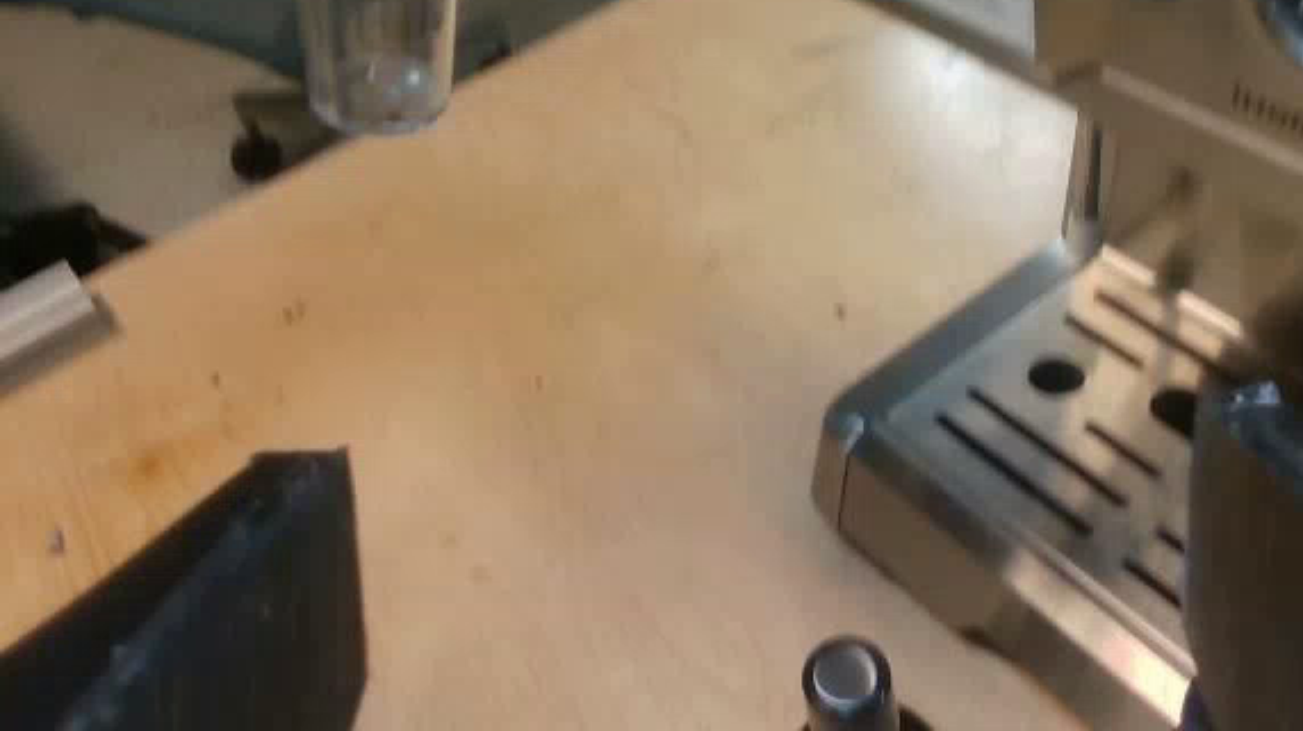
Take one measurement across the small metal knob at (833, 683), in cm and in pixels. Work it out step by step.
Physical size: about 2.4 cm
Opposite edges: (802, 683), (891, 683)
Size in the image = 891 - 802 = 89 px
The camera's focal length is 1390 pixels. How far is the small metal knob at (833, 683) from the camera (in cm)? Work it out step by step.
Depth = focal length * physical size / size in the image = 1390 * 2.4 / 89 = 37.5 cm
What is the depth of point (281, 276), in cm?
65.8
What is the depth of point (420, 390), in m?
0.587
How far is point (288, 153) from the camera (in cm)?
196.9
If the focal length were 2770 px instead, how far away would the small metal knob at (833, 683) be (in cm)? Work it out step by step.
Depth = focal length * physical size / size in the image = 2770 * 2.4 / 89 = 74.7 cm
